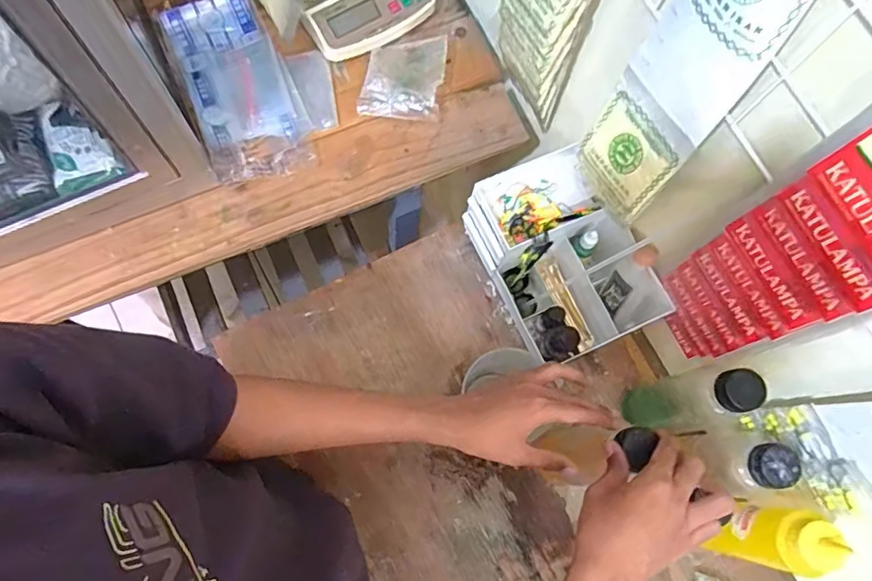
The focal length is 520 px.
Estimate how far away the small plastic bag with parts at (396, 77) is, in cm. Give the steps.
Opposite edges: (364, 76), (444, 76)
Physical size ≈ 9.6 cm
Apparent size = 444 − 364 = 80 px
Depth = focal length × physical size / apparent size = 520 × 9.6 / 80 = 62.4 cm
